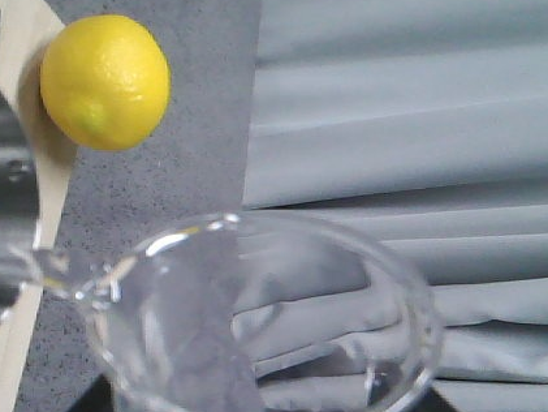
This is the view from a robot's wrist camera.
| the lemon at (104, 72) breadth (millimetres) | 64 |
